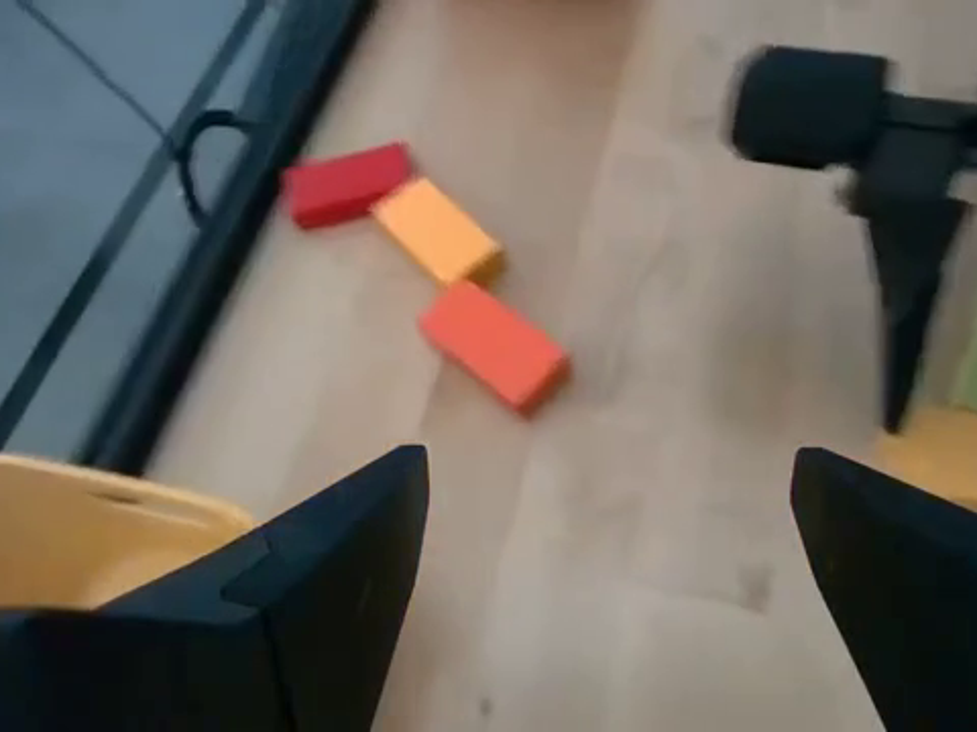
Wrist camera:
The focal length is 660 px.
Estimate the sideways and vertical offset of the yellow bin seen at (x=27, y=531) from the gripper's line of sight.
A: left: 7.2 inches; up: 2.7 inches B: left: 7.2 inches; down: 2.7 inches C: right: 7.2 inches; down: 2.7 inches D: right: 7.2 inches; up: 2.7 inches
B
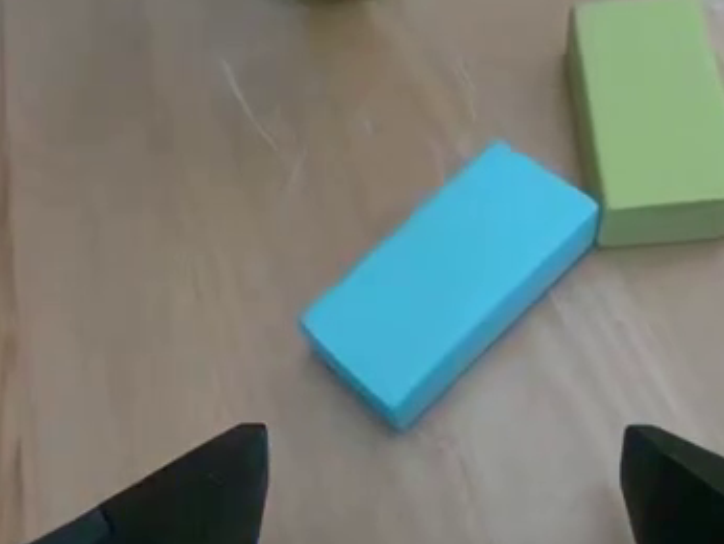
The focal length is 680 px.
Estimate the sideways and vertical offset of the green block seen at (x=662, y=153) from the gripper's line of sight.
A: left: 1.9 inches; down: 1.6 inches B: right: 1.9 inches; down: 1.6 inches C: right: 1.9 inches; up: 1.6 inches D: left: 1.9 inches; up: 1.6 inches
C
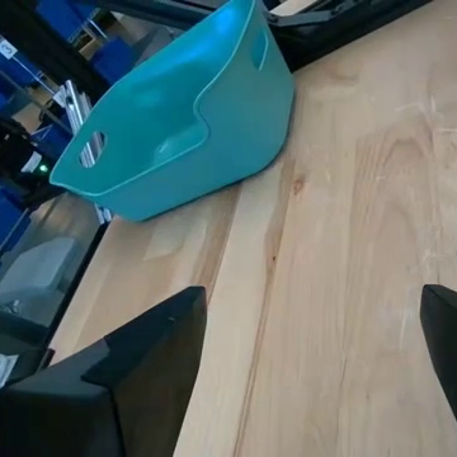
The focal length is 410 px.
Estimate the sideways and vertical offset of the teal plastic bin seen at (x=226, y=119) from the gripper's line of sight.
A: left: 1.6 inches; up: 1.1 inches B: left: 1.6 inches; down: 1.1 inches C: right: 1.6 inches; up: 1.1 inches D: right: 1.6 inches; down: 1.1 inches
A
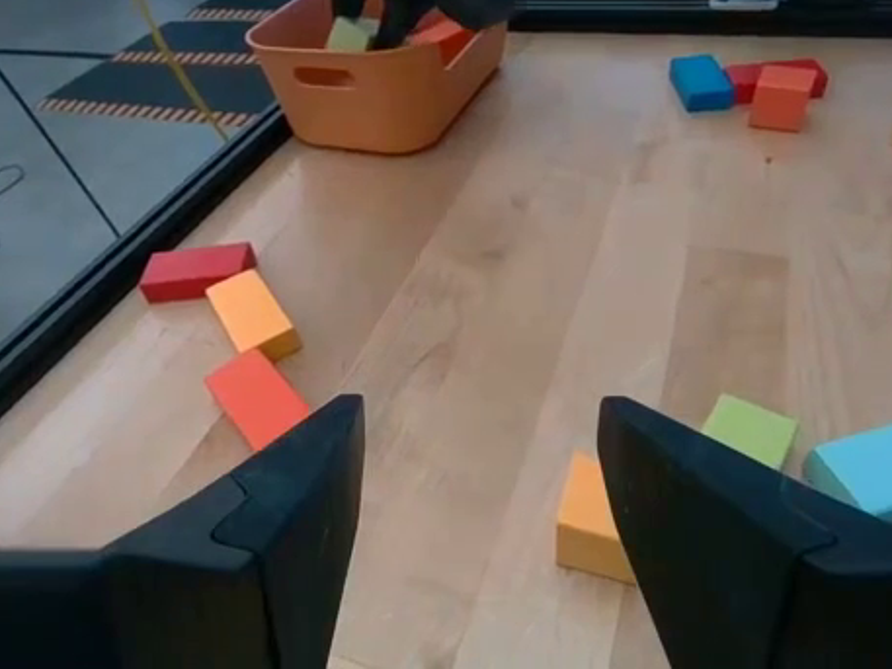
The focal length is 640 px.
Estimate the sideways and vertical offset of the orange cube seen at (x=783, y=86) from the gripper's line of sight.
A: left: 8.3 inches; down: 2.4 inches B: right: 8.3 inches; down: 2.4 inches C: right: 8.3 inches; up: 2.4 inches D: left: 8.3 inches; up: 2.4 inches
C
